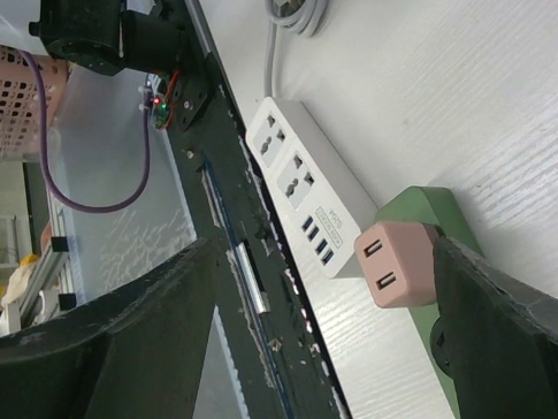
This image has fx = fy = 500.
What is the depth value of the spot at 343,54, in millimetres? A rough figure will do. 376 millimeters.
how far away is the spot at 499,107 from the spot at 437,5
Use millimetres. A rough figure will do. 85 millimeters.
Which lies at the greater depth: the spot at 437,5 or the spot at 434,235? The spot at 437,5.
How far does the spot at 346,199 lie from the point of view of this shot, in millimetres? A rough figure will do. 334 millimeters.
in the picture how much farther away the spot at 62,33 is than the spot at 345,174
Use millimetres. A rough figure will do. 116 millimeters.
